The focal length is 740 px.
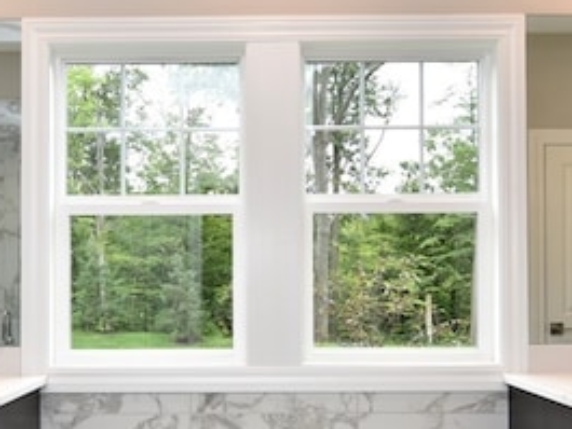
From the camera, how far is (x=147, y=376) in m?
2.57

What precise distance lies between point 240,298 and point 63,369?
69 cm

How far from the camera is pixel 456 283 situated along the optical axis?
2.77m

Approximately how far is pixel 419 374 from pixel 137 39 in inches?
61.6

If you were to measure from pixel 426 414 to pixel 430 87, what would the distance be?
1.20 metres

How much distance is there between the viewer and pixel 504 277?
2697mm

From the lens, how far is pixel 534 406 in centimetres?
242

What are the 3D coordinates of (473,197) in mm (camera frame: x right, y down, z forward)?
(687, -58, 2783)

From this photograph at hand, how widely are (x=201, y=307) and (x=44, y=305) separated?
0.57 m

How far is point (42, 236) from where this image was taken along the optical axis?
2.62 metres

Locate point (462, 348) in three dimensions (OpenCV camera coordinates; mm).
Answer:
(651, 499, 2745)

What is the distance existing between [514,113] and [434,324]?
0.81 meters

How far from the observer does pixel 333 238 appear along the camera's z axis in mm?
2754

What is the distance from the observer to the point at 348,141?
9.15 feet

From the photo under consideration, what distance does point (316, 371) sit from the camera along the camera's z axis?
2617 mm

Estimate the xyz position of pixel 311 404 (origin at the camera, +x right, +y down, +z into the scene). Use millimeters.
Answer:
(90, 677, 2589)

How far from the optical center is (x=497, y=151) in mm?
2749

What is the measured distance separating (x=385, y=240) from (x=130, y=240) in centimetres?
95
